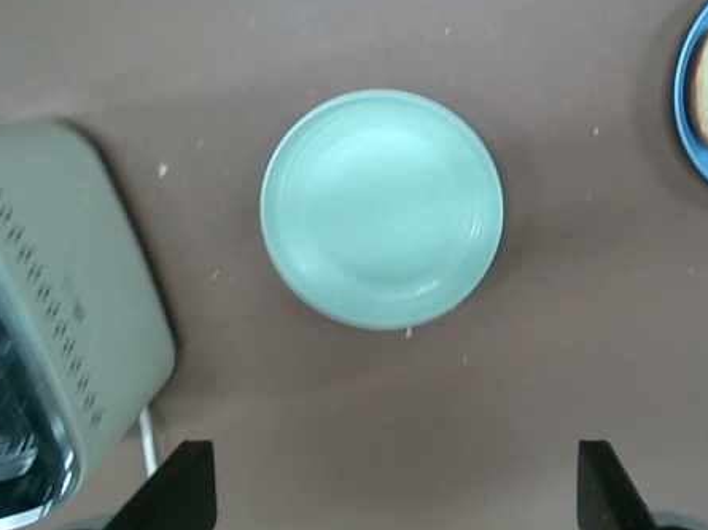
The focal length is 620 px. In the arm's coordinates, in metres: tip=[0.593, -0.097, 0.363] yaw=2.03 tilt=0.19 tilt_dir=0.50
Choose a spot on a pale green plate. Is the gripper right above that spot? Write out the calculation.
Pale green plate: at (381, 201)
Where the gripper would land: (421, 175)
Gap right in the picture ≈ -0.035 m
Gap up in the picture ≈ -0.022 m
Picture right, in the arm's axes = (cos(yaw), sin(yaw)) = (cos(2.03), sin(2.03)) = (-0.443, 0.896)
Picture up, in the arm's axes = (-sin(yaw), cos(yaw)) = (-0.896, -0.443)
Move = gap right × picture right + gap up × picture up = -0.035 × (-0.443, 0.896) + (-0.022) × (-0.896, -0.443) = (0.035, -0.022) m
Target = tip + move = (0.593, -0.097) + (0.035, -0.022) = (0.628, -0.119) m
Length of the move = √(0.035² + (-0.022)²) = 0.041 m
Lined up (within 0.02 m)? 0.041 ≥ 0.02, so no
